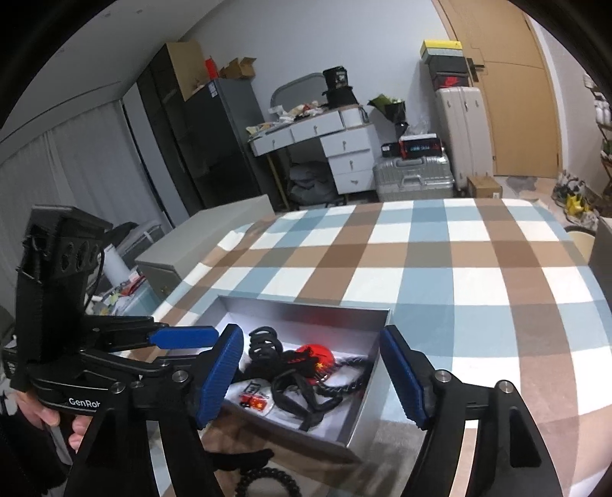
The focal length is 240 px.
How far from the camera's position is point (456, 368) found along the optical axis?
153 mm

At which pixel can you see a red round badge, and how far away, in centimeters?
(318, 352), 20.5 centimeters

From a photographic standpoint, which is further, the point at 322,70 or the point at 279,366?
the point at 322,70

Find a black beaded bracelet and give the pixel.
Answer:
(268, 484)

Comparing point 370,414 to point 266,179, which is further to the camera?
point 266,179

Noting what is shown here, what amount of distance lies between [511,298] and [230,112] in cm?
212.6

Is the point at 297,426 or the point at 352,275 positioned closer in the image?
the point at 297,426

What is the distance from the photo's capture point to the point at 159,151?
2.169 metres

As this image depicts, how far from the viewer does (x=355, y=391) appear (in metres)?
0.168

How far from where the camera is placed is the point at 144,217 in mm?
2639

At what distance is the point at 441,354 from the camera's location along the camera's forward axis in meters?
0.169

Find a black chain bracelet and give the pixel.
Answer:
(344, 389)

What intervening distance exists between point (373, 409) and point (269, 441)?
96mm

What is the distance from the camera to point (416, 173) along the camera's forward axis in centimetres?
116.5

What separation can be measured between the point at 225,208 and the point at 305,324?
2.112 ft

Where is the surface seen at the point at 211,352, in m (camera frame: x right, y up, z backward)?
(-0.042, -0.036, -0.087)

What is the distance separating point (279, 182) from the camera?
6.594 ft

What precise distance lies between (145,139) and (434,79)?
3.167m

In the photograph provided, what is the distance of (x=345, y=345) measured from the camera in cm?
19.5

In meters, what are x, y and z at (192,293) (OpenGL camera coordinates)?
(-0.229, -0.051, -0.405)

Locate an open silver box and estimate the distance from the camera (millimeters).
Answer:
(306, 306), 184 millimeters
